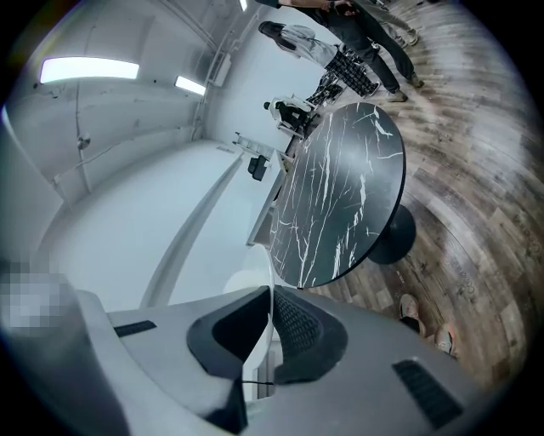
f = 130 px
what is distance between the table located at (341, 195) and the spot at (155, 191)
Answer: 2.09 m
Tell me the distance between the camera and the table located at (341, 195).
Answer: 0.32 m
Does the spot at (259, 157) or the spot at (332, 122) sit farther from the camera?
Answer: the spot at (259, 157)
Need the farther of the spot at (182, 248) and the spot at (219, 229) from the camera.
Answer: the spot at (219, 229)
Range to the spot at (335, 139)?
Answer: 0.41 m
